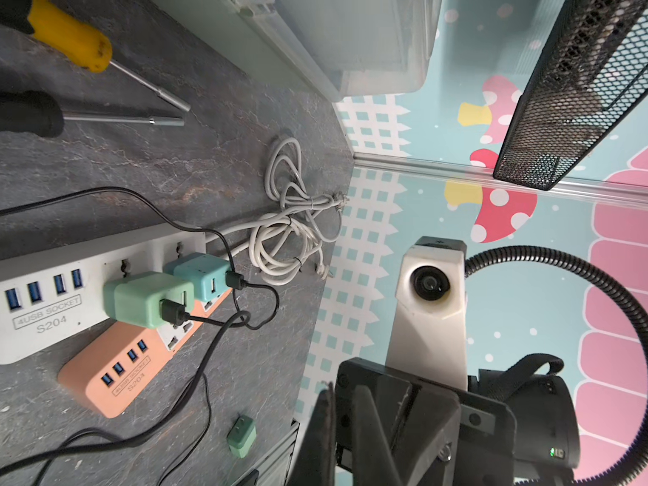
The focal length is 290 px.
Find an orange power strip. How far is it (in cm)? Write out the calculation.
Pixel: (107, 374)
Edge pixels: (106, 330), (155, 376)
Size in the image = √((155 − 106)² + (376 − 330)²) = 67 px
Actual size ≈ 5.6 cm
Depth = focal length × actual size ÷ size in the image = 290 × 5.6 ÷ 67 = 24.2 cm
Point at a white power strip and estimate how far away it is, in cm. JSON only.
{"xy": [20, 303], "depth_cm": 16.5}
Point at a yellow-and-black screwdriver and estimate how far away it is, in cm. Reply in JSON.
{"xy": [37, 18], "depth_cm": 15.4}
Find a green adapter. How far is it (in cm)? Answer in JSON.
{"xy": [133, 294], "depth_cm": 19.7}
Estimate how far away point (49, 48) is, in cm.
17.9
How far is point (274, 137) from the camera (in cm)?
42.7
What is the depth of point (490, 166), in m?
0.763
